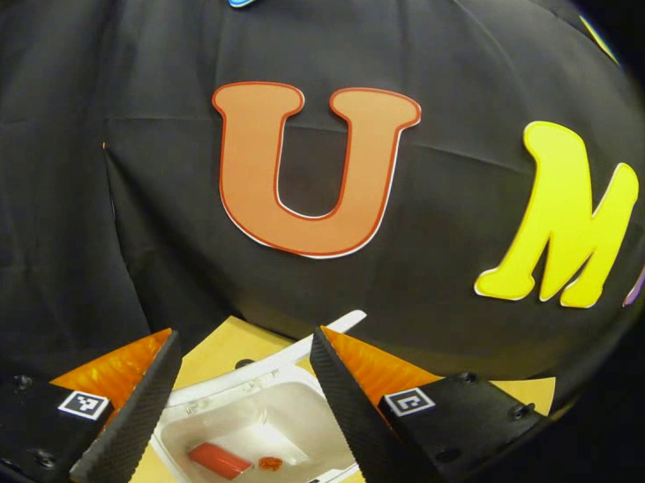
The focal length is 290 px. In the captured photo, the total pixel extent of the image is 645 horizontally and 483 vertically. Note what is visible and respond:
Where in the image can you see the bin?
[252,424]

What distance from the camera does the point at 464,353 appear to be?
1.456ft

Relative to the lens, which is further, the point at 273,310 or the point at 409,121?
the point at 273,310

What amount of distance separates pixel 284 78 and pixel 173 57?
226 mm

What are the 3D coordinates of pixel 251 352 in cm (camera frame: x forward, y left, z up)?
(58.1, 14.6, -28.8)

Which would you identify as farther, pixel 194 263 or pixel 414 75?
pixel 194 263

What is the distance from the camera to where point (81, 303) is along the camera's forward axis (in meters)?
0.48

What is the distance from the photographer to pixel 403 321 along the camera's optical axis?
44.4 cm

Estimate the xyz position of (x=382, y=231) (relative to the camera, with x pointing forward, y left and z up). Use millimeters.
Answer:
(396, -86, 15)

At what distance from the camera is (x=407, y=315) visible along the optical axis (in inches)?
17.25

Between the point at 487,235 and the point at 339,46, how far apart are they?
358 millimetres

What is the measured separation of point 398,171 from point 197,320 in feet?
2.00

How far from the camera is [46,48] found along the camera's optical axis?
198 millimetres

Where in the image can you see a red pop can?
(220, 460)

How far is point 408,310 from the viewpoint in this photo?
17.02 inches

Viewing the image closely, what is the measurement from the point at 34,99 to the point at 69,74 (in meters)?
0.09

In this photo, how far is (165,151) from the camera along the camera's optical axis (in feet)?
1.36

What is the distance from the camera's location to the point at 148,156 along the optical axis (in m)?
0.42
